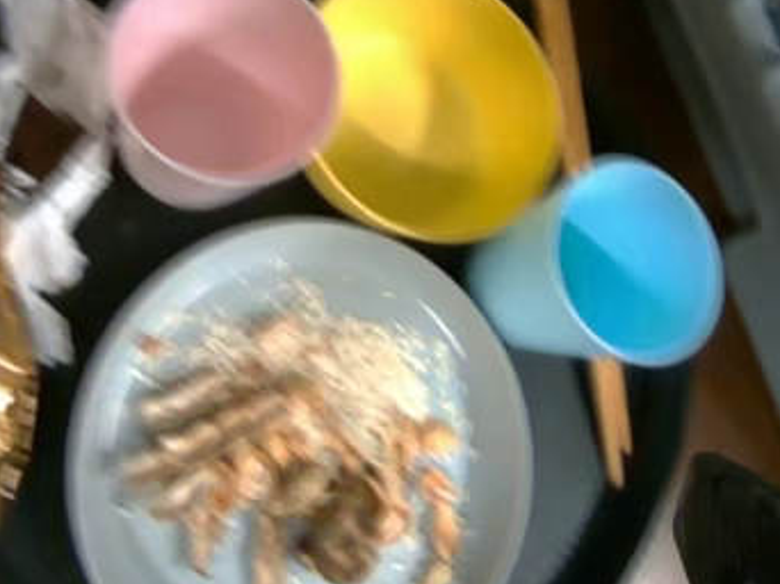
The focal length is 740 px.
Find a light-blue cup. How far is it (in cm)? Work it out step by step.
Pixel: (594, 284)
Edge pixels: (523, 348), (700, 213)
Size in pixels = √((700 − 523)² + (348 − 213)²) = 223 px
Actual size ≈ 9.3 cm
Depth = focal length × actual size ÷ size in pixels = 740 × 9.3 ÷ 223 = 30.9 cm
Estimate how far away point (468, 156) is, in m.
0.35
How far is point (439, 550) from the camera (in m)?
0.31
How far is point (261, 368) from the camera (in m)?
0.30
